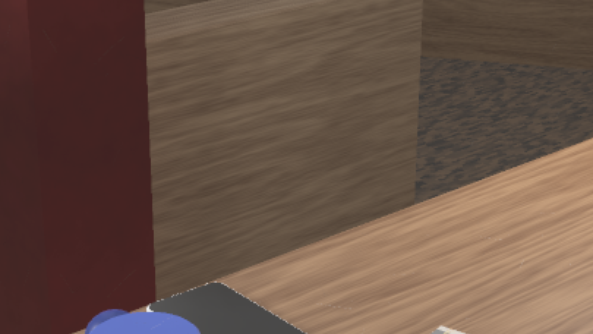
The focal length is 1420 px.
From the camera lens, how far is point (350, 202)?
2753 mm

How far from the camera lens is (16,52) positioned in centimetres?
208.3

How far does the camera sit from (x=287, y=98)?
2.559m

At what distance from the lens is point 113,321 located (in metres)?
0.831

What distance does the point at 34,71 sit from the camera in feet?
6.780

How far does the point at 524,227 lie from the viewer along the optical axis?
1.225m

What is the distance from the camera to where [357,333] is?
1.053 metres
